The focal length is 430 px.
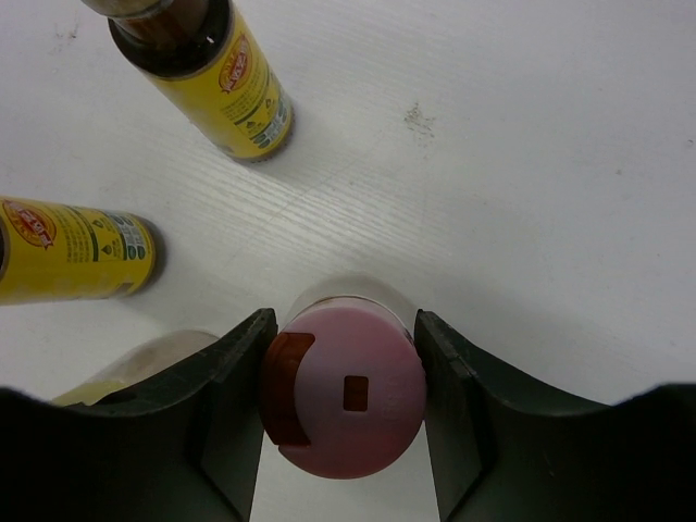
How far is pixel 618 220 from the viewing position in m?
0.219

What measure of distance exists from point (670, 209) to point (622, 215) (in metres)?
0.025

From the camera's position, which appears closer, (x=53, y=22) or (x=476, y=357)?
(x=476, y=357)

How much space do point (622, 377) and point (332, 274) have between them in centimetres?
15.8

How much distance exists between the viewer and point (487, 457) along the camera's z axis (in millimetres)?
70

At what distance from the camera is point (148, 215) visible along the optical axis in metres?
0.227

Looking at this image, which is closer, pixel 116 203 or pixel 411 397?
pixel 411 397

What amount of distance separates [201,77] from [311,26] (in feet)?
0.396

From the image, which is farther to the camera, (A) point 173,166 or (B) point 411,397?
(A) point 173,166

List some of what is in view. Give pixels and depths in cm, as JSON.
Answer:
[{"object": "pink-capped bottle", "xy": [348, 419], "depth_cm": 11.3}]

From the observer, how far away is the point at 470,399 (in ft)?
0.262

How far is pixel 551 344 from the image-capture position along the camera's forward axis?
0.219 meters

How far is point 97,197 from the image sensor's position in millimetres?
228

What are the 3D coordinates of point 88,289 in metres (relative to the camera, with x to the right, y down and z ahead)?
(-0.105, 0.012, 0.174)

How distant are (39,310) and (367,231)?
0.181m

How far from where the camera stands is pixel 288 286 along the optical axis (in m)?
0.224

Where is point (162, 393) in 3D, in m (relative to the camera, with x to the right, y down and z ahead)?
(-0.033, 0.024, 0.077)

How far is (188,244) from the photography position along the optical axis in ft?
0.741
